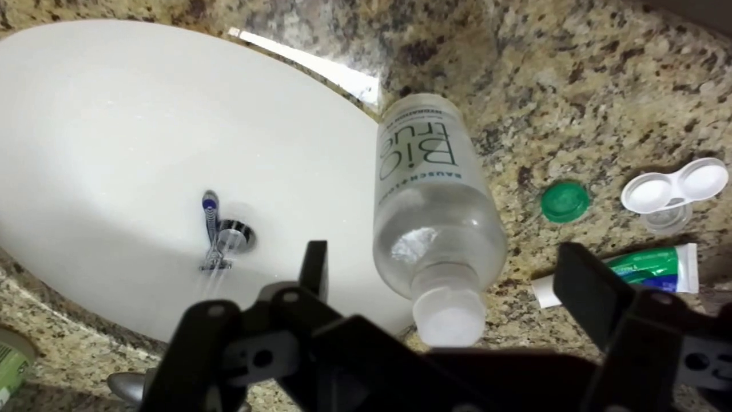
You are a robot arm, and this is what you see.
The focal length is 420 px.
What is the distance between the camera and the surface at 394,72? Roughly is fine. Say it as you would aloud. Two hundred sixty-one millimetres
how much farther is the razor near 210,223 compared to the white sink near 142,143
Roughly is fine. Say it as you would aloud. One hundred one millimetres
What is the distance between the camera and the surface at 649,209? Roughly is fine. Say it as you would aloud. Two hundred ninety-five millimetres
From the camera's point of view, which is nearer: the surface at 490,283 or the surface at 615,129? The surface at 490,283
Compute the depth of the surface at 246,315 in camera coordinates. Roughly is fine. Say it as you would aloud. One hundred thirteen millimetres
I'd like the distance from the camera to the surface at 101,285. Roughly is fine. Say it as you would aloud. Four hundred fifty-nine millimetres
depth of the surface at 462,220
Roughly is fine. Say it as you would aloud. One hundred sixty-seven millimetres
